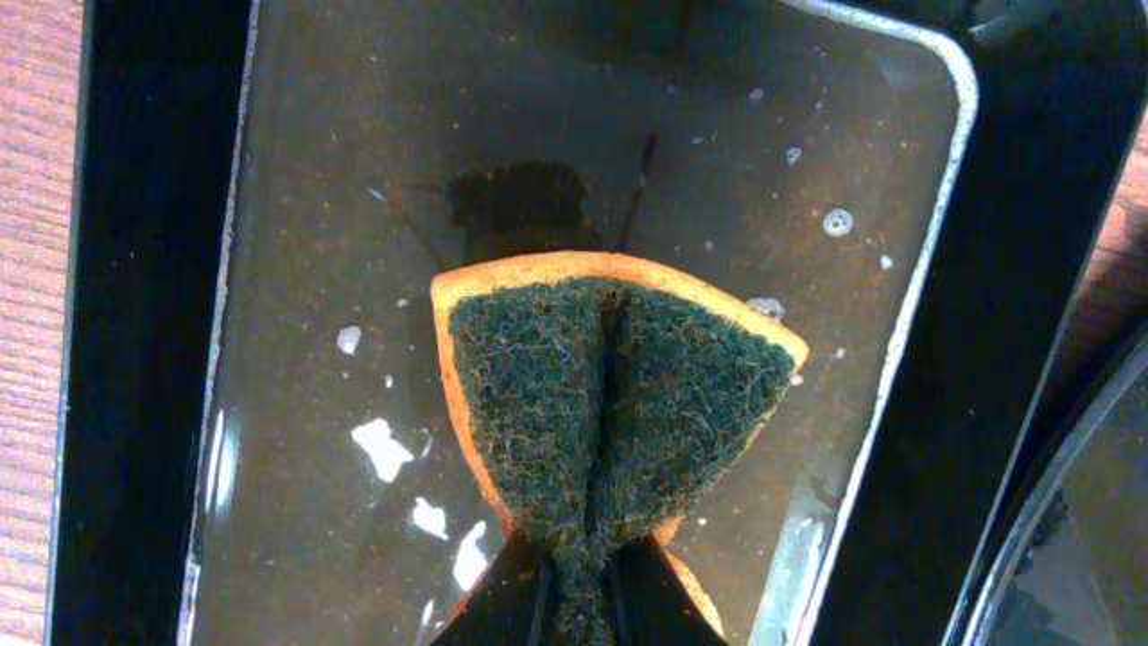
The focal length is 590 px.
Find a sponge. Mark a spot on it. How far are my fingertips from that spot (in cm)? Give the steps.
Where the fingertips would meet: pixel (573, 530), depth ≈ 9.5 cm
Sponge: pixel (619, 368), depth ≈ 8.4 cm
Forward = object depth − fingertip depth = 8.4 − 9.5 = -1.1 cm
Right of the fingertips ≈ 0.7 cm
Down from the fingertips ≈ -2.7 cm
Distance = √(forward² + right² + down²) = √((-1.1)² + 0.7² + (-2.7)²) = 3.0 cm
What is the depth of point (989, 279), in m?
0.137
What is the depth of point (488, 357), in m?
0.082
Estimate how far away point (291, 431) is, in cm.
14.4
